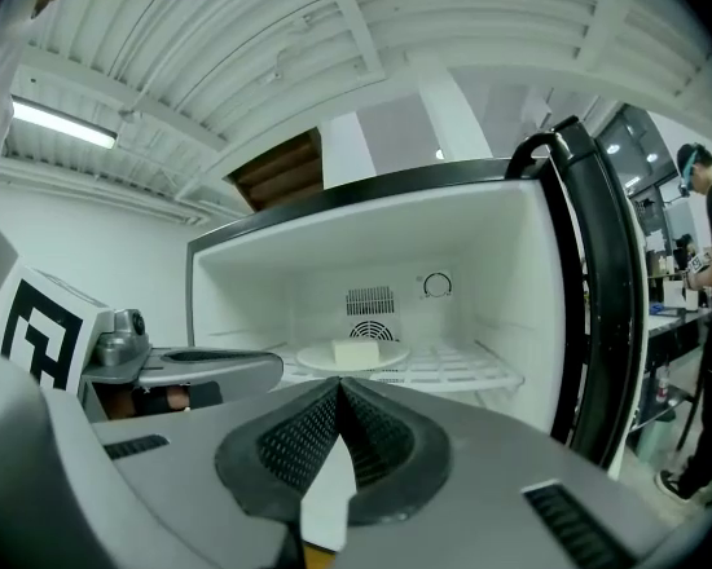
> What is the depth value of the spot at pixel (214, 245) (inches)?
9.3 in, roughly.
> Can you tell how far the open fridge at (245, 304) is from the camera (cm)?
It's 31.5 cm away.
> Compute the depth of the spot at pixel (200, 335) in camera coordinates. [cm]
23.5 cm, roughly.
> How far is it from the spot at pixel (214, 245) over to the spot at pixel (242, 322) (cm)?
Straight line: 14.2 cm.
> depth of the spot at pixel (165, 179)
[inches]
84.1 in, roughly.
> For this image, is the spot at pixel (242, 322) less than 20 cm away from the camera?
no
